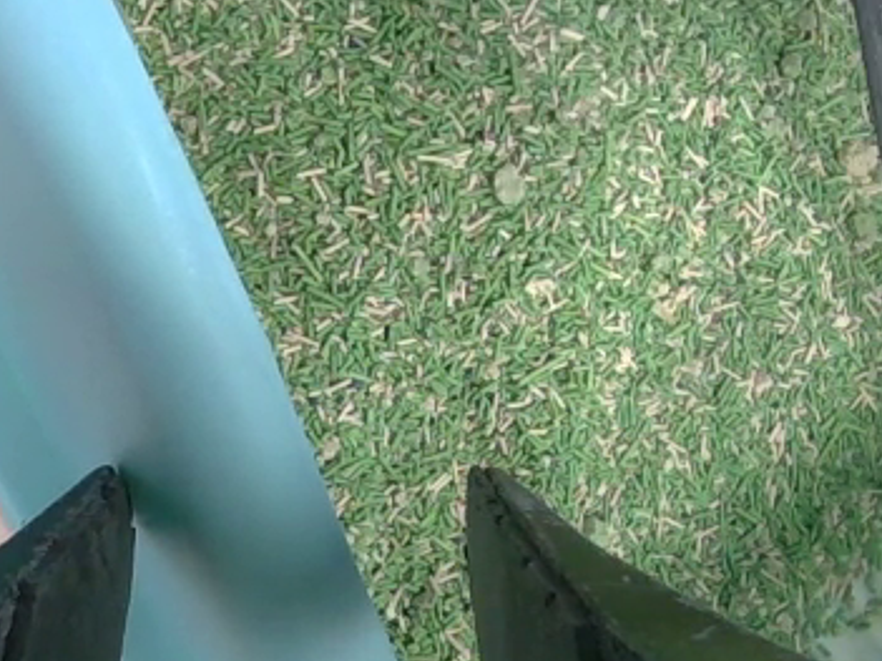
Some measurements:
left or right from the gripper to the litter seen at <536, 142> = Right.
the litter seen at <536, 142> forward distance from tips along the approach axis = 14.7 cm.
